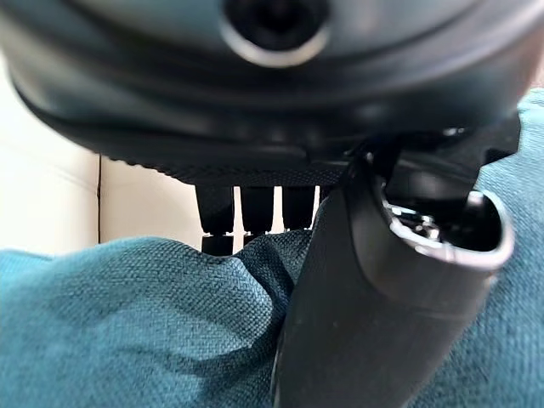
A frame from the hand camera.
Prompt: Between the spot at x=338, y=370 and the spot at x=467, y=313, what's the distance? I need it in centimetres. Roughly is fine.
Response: 4

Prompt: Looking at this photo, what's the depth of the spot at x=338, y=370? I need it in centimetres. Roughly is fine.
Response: 7

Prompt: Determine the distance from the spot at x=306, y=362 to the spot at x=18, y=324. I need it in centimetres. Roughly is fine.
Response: 10

